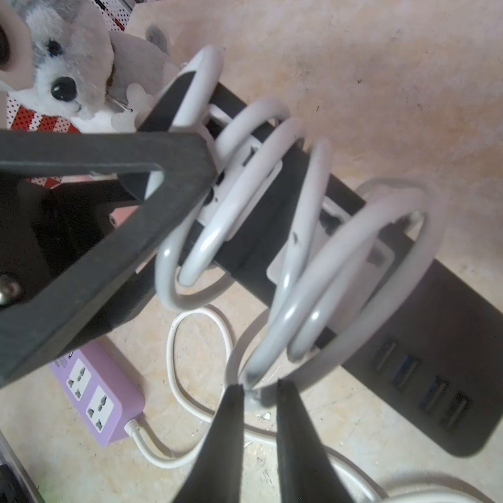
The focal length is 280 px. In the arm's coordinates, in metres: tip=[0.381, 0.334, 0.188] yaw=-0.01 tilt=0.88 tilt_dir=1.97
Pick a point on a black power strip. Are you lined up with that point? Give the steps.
Black power strip: pixel (462, 348)
Going straight down, the gripper lands at: (259, 408)
Error right in the image ≈ 0.065 m
Error up in the image ≈ 0.019 m
Image right, in the arm's axes = (cos(yaw), sin(yaw)) = (cos(-0.01), sin(-0.01)) = (1.000, -0.010)
Image up, in the arm's axes = (-sin(yaw), cos(yaw)) = (0.010, 1.000)
Move = error right * image right + error up * image up = 0.065 * (1.000, -0.010) + 0.019 * (0.010, 1.000) = (0.065, 0.018) m
Goal = tip + move = (0.381, 0.334) + (0.065, 0.018) = (0.446, 0.352) m
Distance to move = sqrt(0.065^2 + 0.018^2) = 0.067 m
Lined up (within 0.02 m)? 0.067 >= 0.02, so no
